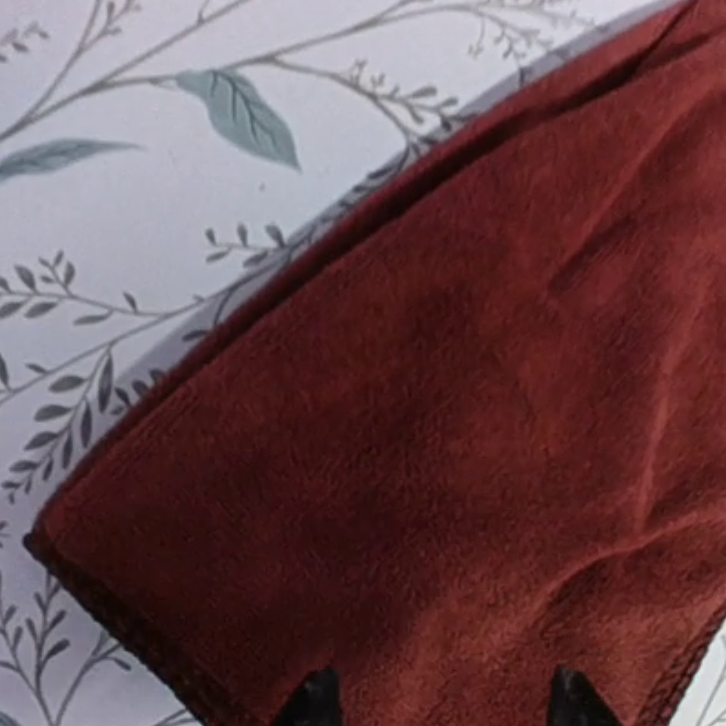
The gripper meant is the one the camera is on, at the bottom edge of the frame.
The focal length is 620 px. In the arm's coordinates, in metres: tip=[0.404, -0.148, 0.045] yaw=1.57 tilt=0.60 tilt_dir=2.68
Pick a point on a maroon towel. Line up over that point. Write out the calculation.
Maroon towel: at (504, 443)
Spot straight below the gripper: (401, 638)
Offset right in the picture: about 0.025 m
Offset up in the picture: about 0.042 m
Picture right, in the arm's axes = (cos(yaw), sin(yaw)) = (cos(1.57), sin(1.57)) = (0.001, 1.000)
Picture up, in the arm's axes = (-sin(yaw), cos(yaw)) = (-1.000, 0.001)
Move = offset right * picture right + offset up * picture up = 0.025 * (0.001, 1.000) + 0.042 * (-1.000, 0.001) = (-0.042, 0.025) m
Goal = tip + move = (0.404, -0.148) + (-0.042, 0.025) = (0.362, -0.123) m
Distance to move = sqrt((-0.042)^2 + 0.025^2) = 0.049 m
Lined up before moving (within 0.02 m)? 0.049 >= 0.02, so no
